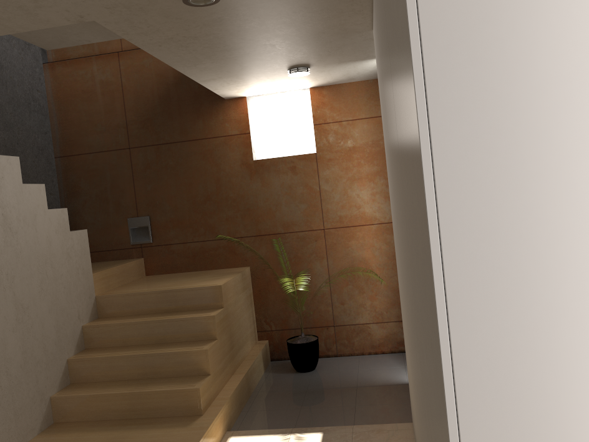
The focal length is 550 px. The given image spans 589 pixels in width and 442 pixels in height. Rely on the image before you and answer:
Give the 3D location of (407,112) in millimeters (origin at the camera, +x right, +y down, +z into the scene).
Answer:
(275, -266, 1351)

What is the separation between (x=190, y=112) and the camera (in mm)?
5273

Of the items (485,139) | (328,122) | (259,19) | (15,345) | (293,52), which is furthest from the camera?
(328,122)

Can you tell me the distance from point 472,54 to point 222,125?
432cm

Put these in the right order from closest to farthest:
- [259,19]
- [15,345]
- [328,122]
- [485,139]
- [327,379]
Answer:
[485,139]
[259,19]
[15,345]
[327,379]
[328,122]

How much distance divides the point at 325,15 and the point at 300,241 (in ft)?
8.30

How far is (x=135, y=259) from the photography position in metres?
5.36

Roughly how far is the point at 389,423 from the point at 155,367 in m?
1.64

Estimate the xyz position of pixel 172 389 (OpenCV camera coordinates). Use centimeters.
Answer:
(-80, 110, 362)

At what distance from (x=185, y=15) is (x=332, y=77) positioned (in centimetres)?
214

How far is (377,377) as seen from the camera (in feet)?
14.9

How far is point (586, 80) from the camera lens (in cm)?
106

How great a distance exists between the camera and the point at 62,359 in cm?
392

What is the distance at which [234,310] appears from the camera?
15.1 feet

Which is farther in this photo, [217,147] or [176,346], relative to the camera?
[217,147]

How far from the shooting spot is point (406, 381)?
4376mm

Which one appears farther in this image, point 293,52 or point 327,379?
point 327,379

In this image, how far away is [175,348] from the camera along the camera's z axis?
3.94 meters

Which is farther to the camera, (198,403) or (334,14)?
(198,403)

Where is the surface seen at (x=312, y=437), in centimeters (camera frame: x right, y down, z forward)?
(11, 136, 350)

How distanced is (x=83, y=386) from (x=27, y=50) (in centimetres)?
325

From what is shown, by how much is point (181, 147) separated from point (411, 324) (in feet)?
11.7

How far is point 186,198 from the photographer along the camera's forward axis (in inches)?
210
